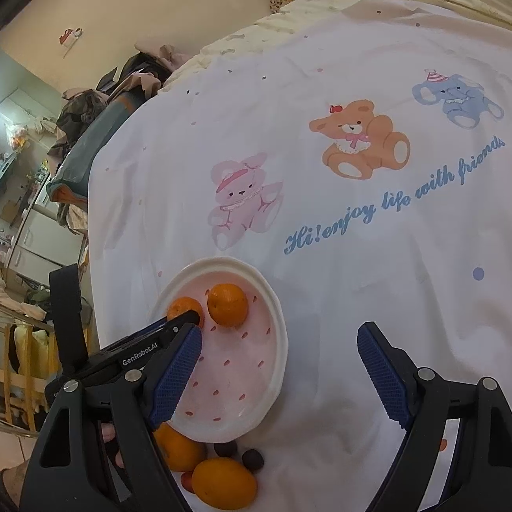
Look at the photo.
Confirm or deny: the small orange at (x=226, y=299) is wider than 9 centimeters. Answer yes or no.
No

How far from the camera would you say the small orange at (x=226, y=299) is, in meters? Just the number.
0.225

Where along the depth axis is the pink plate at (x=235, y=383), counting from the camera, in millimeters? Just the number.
221

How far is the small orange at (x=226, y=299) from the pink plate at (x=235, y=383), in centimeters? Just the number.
8.7

